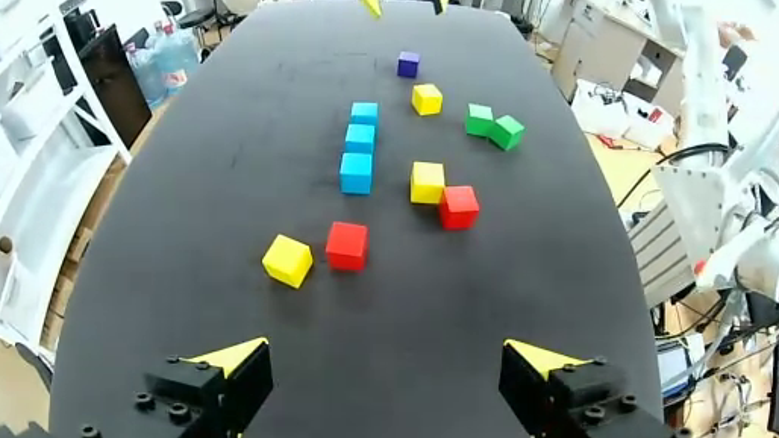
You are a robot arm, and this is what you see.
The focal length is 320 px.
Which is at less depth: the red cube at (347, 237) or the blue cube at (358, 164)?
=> Pretty sure it's the red cube.
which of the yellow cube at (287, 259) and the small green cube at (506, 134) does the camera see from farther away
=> I'd go with the small green cube.
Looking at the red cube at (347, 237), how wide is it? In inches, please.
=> Close to 1.3 inches.
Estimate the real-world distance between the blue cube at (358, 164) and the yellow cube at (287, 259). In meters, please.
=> Looks like 0.122 meters.
